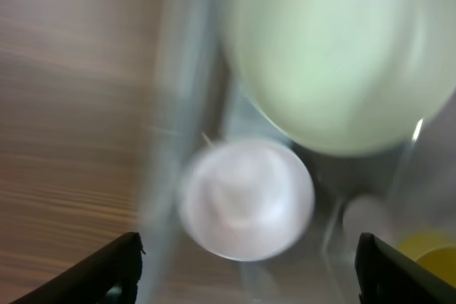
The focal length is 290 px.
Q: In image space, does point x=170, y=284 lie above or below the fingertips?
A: Below.
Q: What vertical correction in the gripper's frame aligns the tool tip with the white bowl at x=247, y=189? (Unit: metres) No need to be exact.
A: 0.11 metres down.
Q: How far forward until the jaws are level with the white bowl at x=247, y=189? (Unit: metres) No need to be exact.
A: Approximately 0.20 metres.
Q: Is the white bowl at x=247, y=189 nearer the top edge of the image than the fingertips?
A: Yes.
